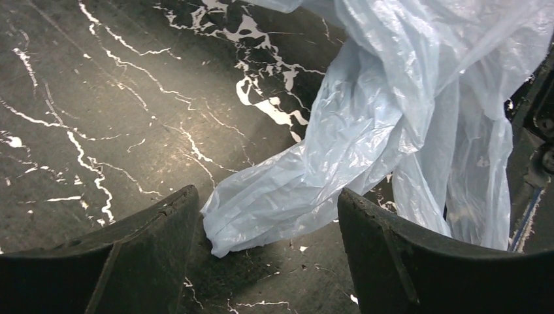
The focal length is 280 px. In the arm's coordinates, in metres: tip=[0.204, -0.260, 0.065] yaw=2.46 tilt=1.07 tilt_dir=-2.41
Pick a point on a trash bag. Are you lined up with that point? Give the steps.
Trash bag: at (437, 57)
Going straight down, the gripper lands at: (267, 193)
Gap right in the picture ≈ 0.081 m
Gap up in the picture ≈ 0.071 m
Picture right, in the arm's axes = (cos(yaw), sin(yaw)) = (cos(2.46), sin(2.46)) = (-0.777, 0.630)
Picture up, in the arm's axes = (-sin(yaw), cos(yaw)) = (-0.630, -0.777)
Move = gap right × picture right + gap up × picture up = 0.081 × (-0.777, 0.630) + 0.071 × (-0.630, -0.777) = (-0.108, -0.004) m
Target = tip + move = (0.204, -0.260) + (-0.108, -0.004) = (0.096, -0.264) m
Distance to move = √((-0.108)² + (-0.004)²) = 0.108 m
Lined up (within 0.02 m)? 0.108 ≥ 0.02, so no
